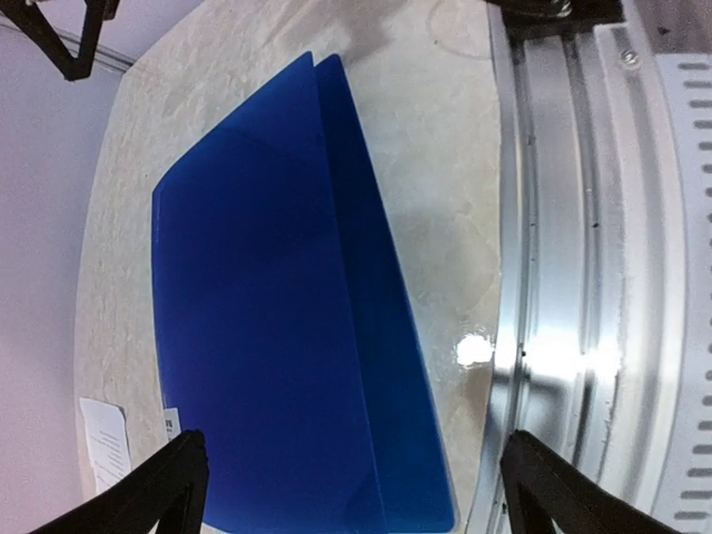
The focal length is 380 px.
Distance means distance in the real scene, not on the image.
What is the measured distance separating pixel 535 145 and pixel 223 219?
213 mm

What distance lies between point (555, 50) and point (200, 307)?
28.4 cm

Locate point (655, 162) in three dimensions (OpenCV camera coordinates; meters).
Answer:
(0.134, -0.044, 0.127)

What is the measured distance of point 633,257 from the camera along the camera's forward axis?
131 mm

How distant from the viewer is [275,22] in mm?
306

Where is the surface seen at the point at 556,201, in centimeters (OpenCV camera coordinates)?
(9.3, -2.7, 15.5)

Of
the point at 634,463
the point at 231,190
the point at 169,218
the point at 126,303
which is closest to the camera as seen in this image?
the point at 634,463

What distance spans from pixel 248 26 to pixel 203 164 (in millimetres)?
168

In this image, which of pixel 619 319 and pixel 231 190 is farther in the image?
pixel 231 190

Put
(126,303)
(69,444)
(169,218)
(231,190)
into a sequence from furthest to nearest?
(69,444) > (126,303) > (169,218) > (231,190)

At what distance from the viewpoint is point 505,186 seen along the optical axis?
0.171 meters

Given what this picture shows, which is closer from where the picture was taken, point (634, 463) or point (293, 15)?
point (634, 463)

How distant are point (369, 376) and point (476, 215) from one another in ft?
0.332

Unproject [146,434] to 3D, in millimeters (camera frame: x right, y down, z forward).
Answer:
(-232, 195, 352)

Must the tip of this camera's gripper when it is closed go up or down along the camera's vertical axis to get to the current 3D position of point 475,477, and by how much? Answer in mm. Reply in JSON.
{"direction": "down", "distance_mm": 53}

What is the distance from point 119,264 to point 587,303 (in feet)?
1.655

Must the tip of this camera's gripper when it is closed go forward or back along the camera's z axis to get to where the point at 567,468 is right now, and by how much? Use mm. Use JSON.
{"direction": "back", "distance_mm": 24}

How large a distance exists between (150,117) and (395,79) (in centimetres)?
39.2

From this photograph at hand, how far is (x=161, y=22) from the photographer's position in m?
0.509

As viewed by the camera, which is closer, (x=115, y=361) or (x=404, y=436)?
(x=404, y=436)

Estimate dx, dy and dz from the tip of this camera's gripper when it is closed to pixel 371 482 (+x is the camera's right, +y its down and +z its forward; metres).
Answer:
(0.009, 0.069, 0.091)

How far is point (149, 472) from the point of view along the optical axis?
67 mm

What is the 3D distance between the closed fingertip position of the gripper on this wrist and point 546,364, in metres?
0.102

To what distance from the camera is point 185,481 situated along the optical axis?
7.8cm

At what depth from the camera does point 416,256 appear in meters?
0.194

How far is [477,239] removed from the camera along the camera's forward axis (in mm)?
176

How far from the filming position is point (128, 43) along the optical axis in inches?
22.64
